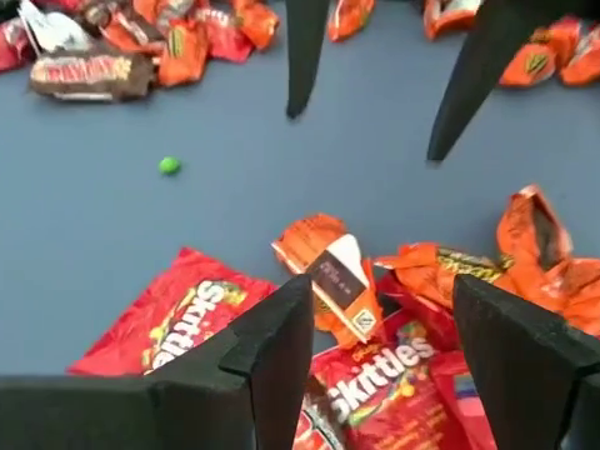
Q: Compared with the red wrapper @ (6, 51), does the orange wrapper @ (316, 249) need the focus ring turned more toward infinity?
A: no
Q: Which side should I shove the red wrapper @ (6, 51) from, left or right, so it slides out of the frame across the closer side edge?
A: right
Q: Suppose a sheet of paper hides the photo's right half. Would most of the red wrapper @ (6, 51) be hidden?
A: no
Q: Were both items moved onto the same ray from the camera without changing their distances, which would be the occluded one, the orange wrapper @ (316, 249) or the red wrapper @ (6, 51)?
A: the red wrapper
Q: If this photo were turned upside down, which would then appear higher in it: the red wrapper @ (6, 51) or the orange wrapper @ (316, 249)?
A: the orange wrapper
